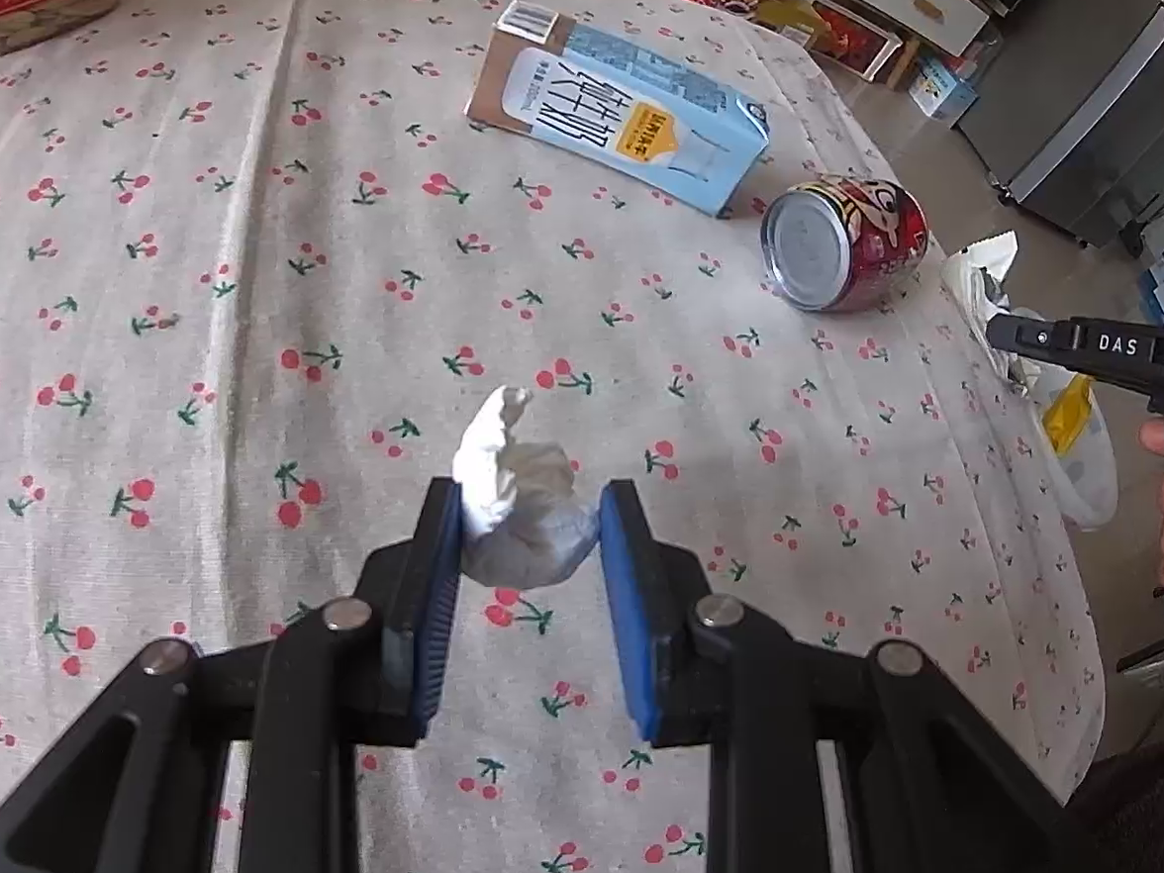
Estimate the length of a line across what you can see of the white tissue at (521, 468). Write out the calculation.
Physical size ≈ 4.3 cm
Opposite edges: (513, 387), (534, 587)
Size in the image = √((534 - 513)² + (587 - 387)²) = 201 px
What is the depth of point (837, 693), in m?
0.062
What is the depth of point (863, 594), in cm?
18.5
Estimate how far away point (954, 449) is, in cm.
23.6
